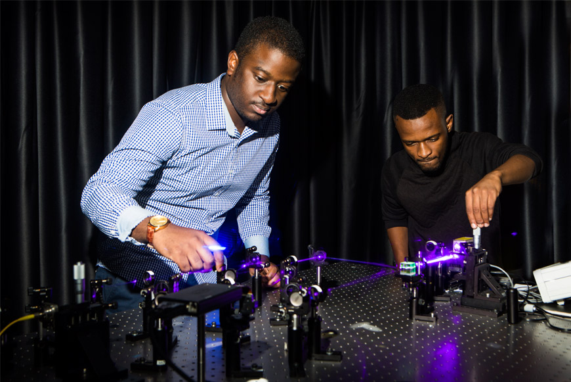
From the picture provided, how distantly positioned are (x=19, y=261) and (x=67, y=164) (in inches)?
20.7

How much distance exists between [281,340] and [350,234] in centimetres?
193

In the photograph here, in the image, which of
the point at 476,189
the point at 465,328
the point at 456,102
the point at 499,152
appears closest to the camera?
the point at 465,328

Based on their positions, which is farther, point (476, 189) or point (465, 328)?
point (476, 189)

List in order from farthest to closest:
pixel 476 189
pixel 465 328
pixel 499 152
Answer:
1. pixel 499 152
2. pixel 476 189
3. pixel 465 328

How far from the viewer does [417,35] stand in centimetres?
321

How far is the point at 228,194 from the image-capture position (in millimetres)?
2262

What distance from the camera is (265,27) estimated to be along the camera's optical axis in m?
2.02

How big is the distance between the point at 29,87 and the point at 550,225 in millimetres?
3150

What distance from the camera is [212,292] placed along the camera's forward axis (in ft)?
3.31

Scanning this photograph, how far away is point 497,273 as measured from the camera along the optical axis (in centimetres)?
222

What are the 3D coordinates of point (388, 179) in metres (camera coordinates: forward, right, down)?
(2.74, 0.59, -0.07)

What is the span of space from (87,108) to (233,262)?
112 cm

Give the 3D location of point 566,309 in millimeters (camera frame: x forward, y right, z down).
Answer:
(1649, 969, 407)

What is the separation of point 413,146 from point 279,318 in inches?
50.7

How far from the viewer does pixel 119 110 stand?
253cm

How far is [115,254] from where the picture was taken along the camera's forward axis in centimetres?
205

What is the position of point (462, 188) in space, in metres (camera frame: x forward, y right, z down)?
(2.50, 0.92, -0.01)

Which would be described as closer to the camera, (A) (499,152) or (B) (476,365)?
(B) (476,365)

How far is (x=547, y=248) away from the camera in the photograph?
311cm

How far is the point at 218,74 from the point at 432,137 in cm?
126

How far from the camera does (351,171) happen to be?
3.21m

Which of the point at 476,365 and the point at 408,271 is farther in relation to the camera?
the point at 408,271
